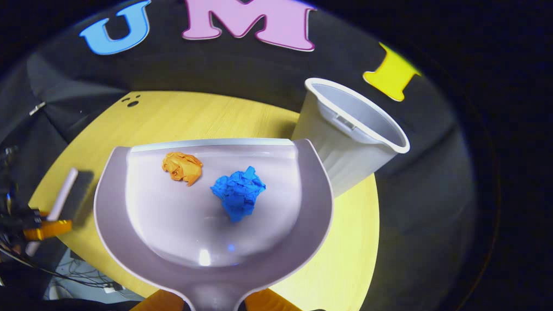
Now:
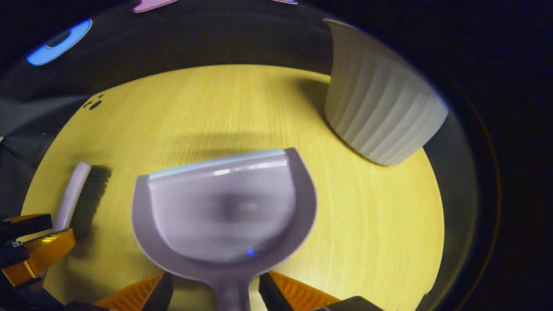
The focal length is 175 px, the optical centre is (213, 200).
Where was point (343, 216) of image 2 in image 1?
hidden
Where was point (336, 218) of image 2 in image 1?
hidden
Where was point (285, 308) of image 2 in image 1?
on the gripper
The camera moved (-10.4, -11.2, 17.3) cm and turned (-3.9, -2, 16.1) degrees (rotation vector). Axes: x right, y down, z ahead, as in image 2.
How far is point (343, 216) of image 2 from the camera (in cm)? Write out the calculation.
Match in image 1: hidden, so can't triangulate
Depth by eye ~ 16.9 cm
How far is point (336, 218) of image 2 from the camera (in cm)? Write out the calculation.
Match in image 1: hidden, so can't triangulate
Depth by eye ~ 17.0 cm
